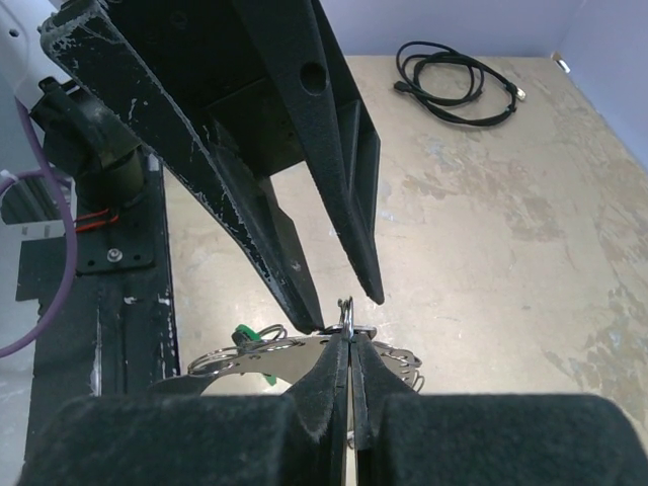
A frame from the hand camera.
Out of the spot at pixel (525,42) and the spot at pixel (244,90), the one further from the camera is the spot at pixel (525,42).
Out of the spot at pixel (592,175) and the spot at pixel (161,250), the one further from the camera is the spot at pixel (592,175).
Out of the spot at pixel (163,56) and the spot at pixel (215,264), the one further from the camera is the spot at pixel (215,264).
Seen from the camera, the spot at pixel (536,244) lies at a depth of 538 mm.
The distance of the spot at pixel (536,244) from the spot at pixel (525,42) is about 473 mm.
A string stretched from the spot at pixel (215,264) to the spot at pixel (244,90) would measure 328 mm.
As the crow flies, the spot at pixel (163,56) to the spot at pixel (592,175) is 672 mm.
